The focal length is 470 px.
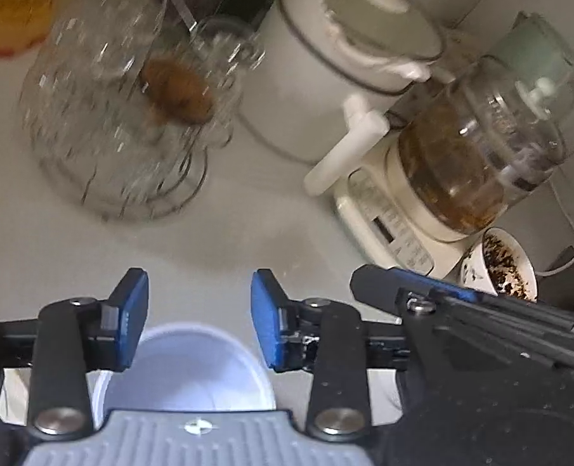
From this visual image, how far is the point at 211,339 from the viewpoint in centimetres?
32.6

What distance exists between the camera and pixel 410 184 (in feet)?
1.684

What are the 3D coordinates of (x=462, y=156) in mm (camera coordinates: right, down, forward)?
(181, -72, 463)

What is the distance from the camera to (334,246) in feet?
1.636

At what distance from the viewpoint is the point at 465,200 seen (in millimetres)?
490

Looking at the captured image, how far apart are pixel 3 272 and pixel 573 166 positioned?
1.021 meters

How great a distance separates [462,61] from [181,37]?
0.687 m

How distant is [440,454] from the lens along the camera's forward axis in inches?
2.27

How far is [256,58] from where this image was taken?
368mm

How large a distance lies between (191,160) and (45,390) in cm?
39.6

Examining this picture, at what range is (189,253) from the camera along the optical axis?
40.3 centimetres

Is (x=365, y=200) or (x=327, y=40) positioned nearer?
(x=327, y=40)

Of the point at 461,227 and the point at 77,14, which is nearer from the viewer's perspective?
the point at 77,14

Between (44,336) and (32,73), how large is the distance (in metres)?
0.285

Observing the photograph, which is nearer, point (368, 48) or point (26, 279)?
point (26, 279)

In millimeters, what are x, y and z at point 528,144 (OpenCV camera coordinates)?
(241, -77, 424)

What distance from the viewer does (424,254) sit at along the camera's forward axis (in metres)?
0.516

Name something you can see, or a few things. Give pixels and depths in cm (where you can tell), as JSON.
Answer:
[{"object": "glass dish", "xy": [132, 114]}, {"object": "pale blue bowl", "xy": [182, 368], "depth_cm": 34.0}, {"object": "white countertop", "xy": [11, 229], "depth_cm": 32.4}]
